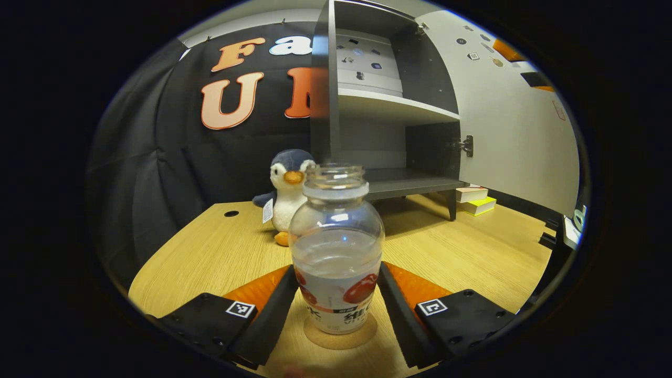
spatial distance the wooden table at pixel <210, 252> to point <469, 128> ... 0.617 meters
point <236, 201> distance from point <302, 136> ... 0.400 meters
distance point <345, 264> to point <222, 206> ... 0.614 meters
point <302, 136> depth beyond point <355, 223> ... 0.489 meters
point <345, 264> z-depth ... 0.089 meters
distance camera to the wooden table at pixel <210, 252> ... 0.255 meters
point <247, 173> to point <355, 223> straight line ... 0.617 meters
